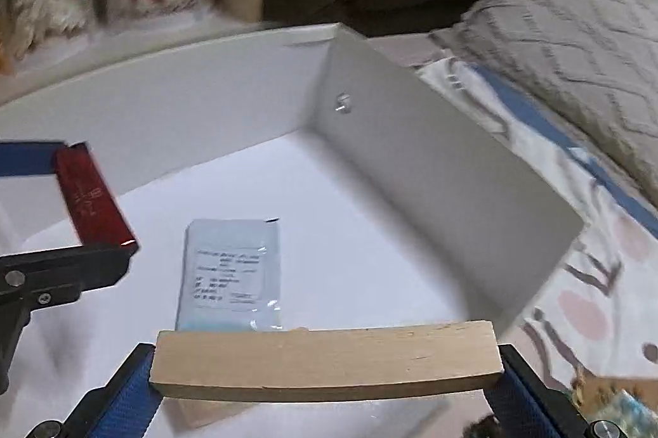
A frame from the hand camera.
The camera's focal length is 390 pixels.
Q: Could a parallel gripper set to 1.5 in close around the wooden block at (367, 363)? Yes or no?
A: yes
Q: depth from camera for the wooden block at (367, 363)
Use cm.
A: 9.8
